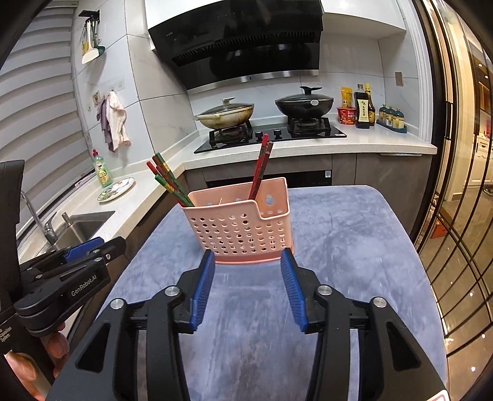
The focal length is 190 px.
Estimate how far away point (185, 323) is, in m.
0.065
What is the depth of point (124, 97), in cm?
67.0
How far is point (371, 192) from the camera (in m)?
0.482
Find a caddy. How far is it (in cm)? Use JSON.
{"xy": [240, 222], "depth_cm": 31.9}
